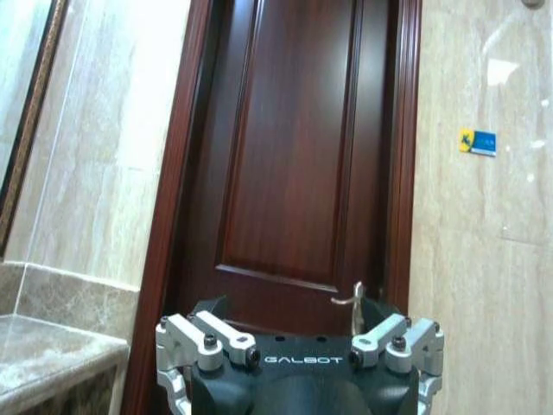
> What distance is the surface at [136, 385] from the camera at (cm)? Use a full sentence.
The range from the camera to the surface at [136, 385] is 81.9 centimetres.
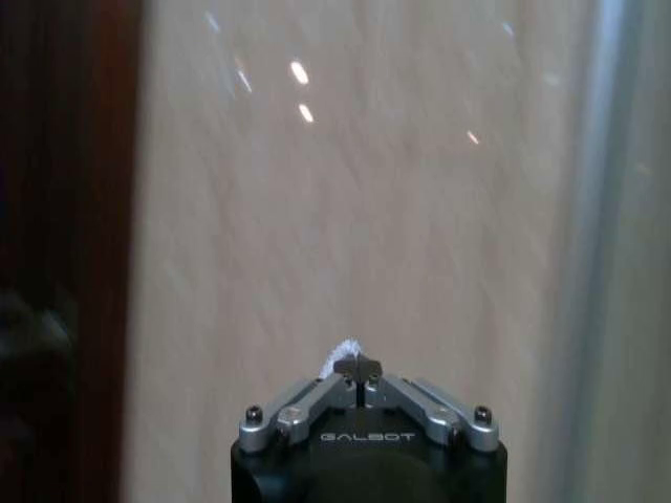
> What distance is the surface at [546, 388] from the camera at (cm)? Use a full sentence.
The range from the camera to the surface at [546, 388] is 43.3 centimetres.
